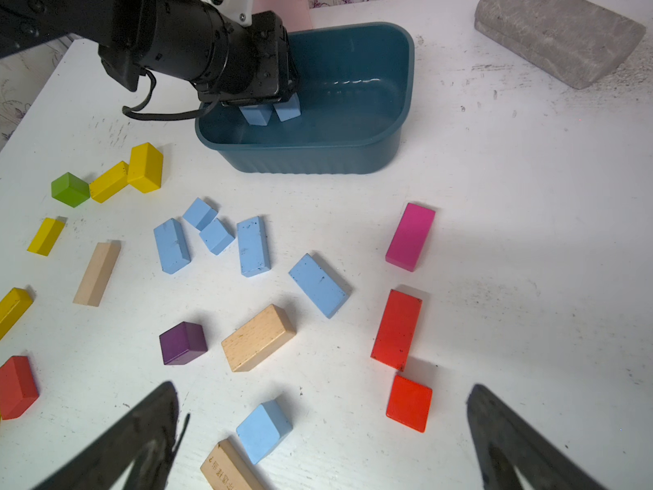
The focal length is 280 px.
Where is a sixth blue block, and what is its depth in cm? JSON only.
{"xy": [264, 430], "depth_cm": 22.7}
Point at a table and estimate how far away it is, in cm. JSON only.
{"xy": [524, 254], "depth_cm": 25.5}
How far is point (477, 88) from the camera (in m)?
0.332
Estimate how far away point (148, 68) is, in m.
0.206
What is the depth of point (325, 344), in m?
0.266
